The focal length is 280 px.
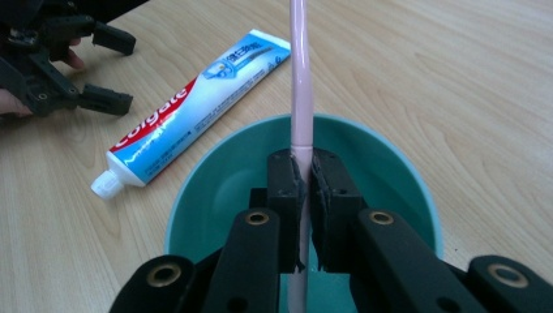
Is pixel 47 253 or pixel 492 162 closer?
pixel 492 162

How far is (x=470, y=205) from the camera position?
179mm

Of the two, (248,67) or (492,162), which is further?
(248,67)

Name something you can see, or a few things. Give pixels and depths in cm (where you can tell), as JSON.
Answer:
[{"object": "pink toothbrush", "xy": [298, 85]}, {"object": "teal cup", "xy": [223, 189], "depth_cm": 12.3}]

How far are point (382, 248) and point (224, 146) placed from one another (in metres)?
0.071

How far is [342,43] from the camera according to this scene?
0.276 metres

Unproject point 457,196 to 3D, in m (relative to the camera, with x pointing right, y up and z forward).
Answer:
(0.118, -0.026, 0.184)

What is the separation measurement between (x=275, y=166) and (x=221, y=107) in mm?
163

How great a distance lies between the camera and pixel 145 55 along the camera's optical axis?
1.064ft

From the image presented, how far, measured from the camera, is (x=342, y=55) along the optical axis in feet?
0.879

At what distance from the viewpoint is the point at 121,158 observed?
20.2 cm

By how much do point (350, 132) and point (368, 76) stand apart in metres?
0.170

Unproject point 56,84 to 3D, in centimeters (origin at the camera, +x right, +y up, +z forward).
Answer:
(-18.0, 5.9, 23.1)

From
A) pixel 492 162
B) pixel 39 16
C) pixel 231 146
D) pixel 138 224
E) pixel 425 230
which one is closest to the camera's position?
pixel 425 230

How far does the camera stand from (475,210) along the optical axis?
0.581 ft

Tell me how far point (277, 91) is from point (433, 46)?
0.147 metres

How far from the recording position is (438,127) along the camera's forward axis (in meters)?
0.212

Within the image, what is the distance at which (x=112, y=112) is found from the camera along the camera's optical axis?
10.50 inches
